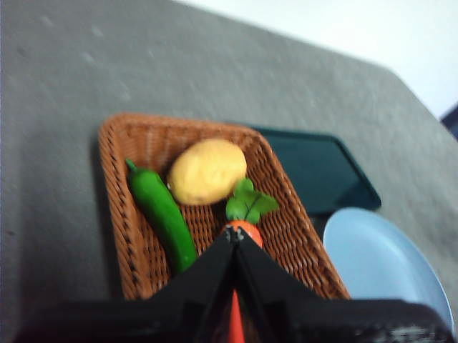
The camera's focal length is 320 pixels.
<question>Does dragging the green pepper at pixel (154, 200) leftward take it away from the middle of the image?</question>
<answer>Yes.</answer>
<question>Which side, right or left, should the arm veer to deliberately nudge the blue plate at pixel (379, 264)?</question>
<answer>Right.</answer>
